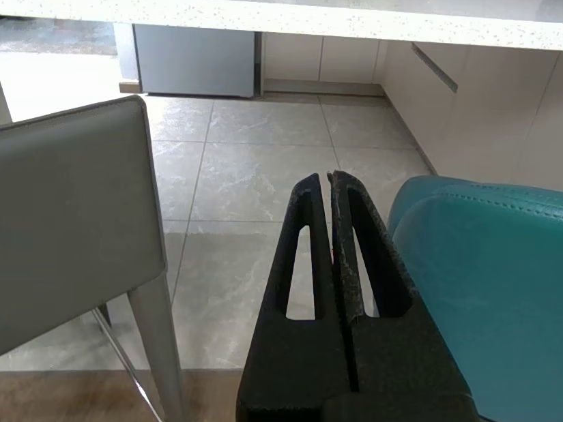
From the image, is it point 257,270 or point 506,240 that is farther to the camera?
point 257,270

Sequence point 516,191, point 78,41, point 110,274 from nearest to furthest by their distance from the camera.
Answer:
1. point 516,191
2. point 110,274
3. point 78,41

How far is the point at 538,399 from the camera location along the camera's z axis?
1.283 feet

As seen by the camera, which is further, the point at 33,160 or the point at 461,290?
the point at 33,160

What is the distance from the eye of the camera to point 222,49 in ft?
7.454

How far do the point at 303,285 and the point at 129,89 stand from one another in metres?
1.667

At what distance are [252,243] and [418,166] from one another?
913mm

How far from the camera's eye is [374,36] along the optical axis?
0.645m

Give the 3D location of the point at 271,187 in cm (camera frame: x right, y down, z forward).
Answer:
(-3.8, -9.6, 174.7)

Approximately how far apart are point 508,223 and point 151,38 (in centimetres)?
228.9

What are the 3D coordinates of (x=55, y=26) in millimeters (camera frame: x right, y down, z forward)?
(-1655, -1354, 3234)

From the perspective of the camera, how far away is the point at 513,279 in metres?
0.311

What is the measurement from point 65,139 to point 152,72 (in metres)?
2.082

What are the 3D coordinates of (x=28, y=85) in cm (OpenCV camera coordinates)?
(-138.2, -68.8, 242.4)

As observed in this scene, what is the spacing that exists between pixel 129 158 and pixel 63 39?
3.085 metres

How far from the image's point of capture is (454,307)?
36.0 cm

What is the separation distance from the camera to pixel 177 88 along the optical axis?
2.392 m

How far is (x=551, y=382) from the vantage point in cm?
36.6

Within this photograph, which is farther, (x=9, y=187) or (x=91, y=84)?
(x=91, y=84)

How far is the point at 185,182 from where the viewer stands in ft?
5.717

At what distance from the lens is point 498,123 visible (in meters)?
1.289

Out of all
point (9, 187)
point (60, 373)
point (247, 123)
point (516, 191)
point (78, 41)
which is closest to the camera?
point (516, 191)

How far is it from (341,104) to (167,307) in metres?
1.983
